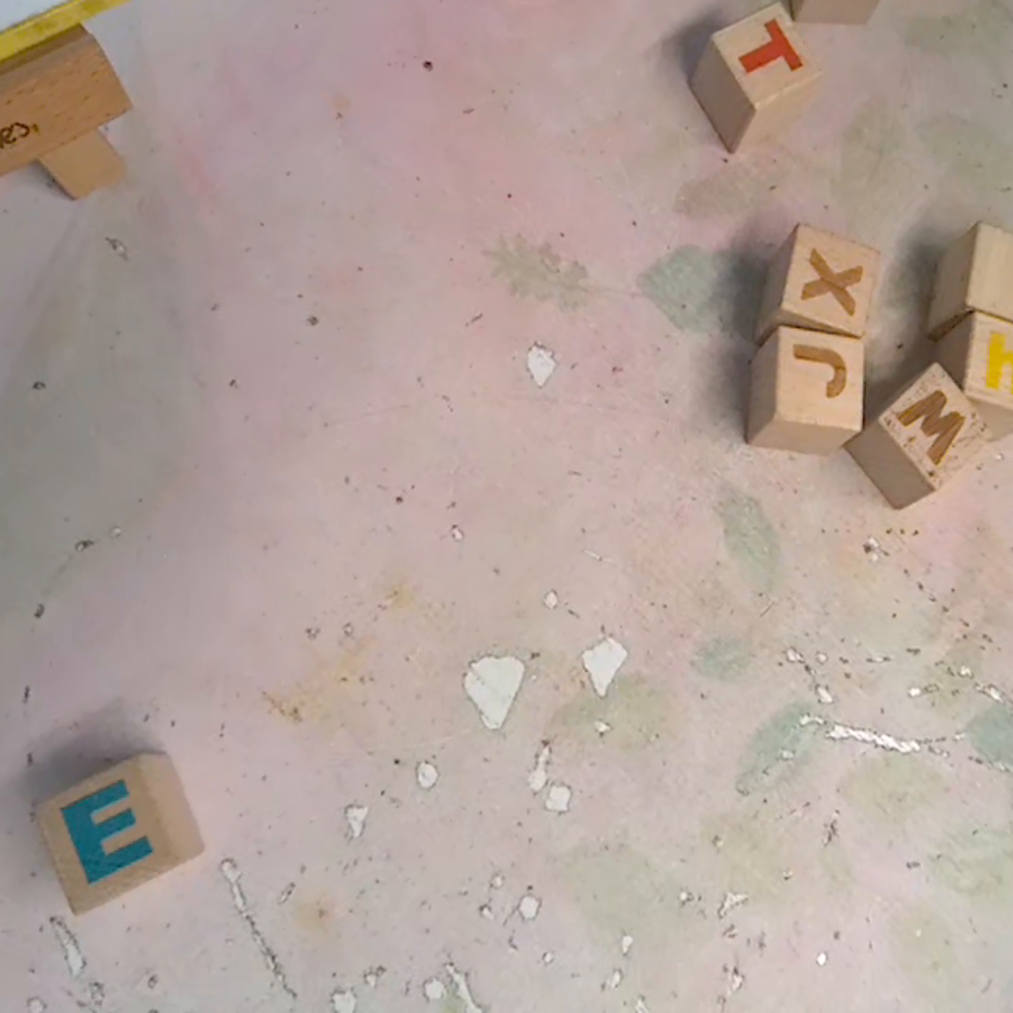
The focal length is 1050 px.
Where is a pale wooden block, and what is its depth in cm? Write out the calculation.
Location: (754, 78)
Edge pixels: (702, 106), (801, 47)
Size in the image = √((801 − 702)² + (106 − 47)²) = 115 px
Actual size ≈ 3.8 cm
Depth = focal length × actual size / size in the image = 1050 × 3.8 / 115 = 34.7 cm
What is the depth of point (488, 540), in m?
0.331
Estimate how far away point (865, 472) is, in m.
0.360
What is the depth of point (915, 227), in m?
0.382
